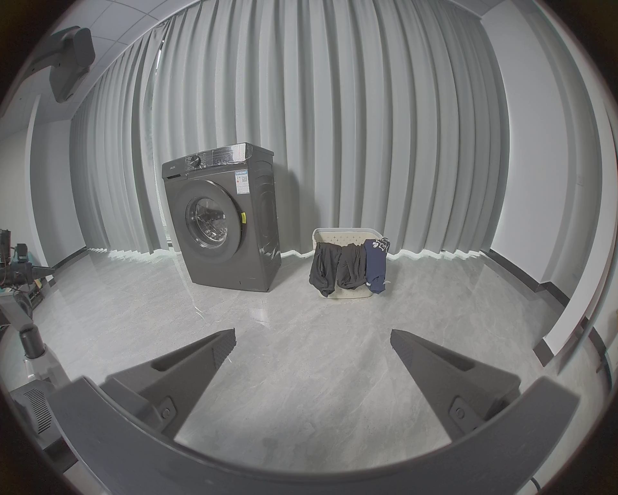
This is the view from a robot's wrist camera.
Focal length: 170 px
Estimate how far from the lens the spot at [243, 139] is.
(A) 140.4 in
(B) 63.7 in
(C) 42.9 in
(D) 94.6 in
C

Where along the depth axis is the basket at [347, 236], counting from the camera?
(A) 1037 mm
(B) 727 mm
A

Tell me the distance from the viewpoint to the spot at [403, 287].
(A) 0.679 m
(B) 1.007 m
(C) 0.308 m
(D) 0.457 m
B

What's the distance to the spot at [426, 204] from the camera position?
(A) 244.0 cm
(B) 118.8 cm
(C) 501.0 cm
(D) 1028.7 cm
B

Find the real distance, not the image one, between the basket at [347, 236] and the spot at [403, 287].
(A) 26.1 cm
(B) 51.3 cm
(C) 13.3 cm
B

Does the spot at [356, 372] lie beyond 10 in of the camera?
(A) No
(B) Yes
B

